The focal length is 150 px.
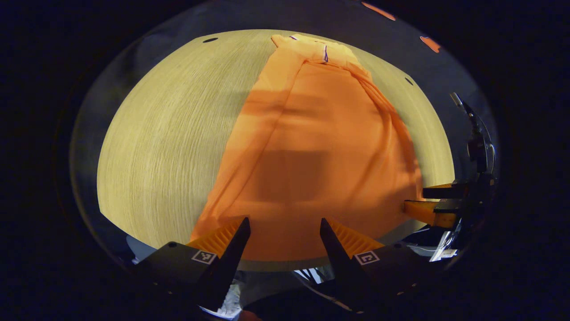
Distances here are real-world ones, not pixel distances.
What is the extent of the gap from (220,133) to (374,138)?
23.2cm

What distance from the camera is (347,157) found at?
182 mm

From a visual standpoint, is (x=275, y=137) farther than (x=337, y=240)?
Yes

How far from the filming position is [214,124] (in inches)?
6.52

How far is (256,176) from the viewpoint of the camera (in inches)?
6.26

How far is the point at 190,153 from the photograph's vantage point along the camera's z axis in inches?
5.95

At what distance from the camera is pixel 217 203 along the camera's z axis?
141 millimetres

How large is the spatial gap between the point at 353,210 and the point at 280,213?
98 mm

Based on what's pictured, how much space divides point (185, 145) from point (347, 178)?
0.717 feet

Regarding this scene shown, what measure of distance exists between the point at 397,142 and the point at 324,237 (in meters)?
0.233

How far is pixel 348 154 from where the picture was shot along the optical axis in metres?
0.183

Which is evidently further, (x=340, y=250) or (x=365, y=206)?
(x=365, y=206)

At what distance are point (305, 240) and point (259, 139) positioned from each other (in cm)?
15.1

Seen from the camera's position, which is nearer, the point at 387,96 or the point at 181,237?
the point at 181,237

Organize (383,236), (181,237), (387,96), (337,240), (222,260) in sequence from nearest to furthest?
(222,260) → (337,240) → (181,237) → (383,236) → (387,96)

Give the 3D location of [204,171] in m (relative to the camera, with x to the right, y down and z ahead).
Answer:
(-0.095, 0.010, 0.149)

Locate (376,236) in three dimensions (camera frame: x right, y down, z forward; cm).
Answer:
(14.3, 12.6, 16.0)

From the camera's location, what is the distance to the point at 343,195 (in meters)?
0.168

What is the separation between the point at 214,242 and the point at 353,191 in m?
0.173

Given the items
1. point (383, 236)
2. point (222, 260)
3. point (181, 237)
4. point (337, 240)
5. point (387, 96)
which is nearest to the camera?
point (222, 260)

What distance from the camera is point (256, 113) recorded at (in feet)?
0.576

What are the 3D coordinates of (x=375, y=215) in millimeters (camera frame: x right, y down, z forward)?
(135, 86, 168)

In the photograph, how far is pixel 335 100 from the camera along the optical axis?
204mm
